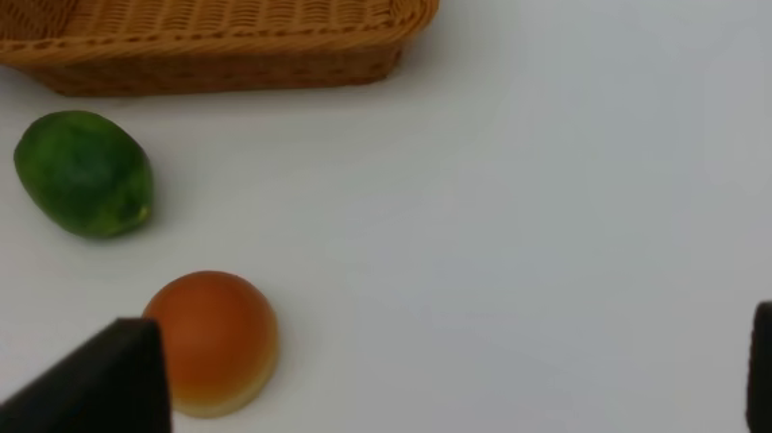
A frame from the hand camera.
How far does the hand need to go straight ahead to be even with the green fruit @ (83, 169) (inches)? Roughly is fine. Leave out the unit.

12

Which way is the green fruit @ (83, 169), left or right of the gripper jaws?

left

